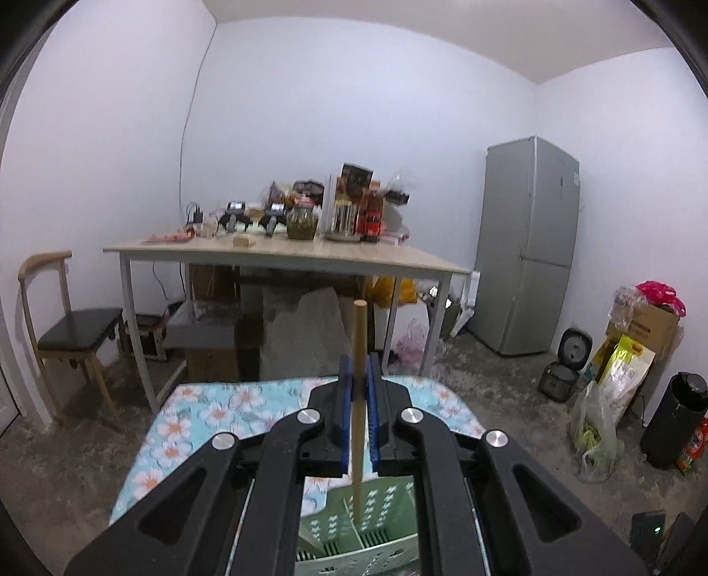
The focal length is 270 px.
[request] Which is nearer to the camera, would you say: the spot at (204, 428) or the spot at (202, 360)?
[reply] The spot at (204, 428)
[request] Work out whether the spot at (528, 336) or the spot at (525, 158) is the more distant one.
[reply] The spot at (528, 336)
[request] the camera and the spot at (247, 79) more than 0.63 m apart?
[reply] Yep
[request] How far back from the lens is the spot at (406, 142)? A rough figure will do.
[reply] 1.9 m
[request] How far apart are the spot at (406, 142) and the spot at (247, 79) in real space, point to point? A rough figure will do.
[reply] 1.5 m
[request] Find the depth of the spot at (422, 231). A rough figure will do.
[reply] 2.1 m
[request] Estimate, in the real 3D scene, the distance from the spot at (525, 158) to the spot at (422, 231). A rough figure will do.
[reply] 1.0 m
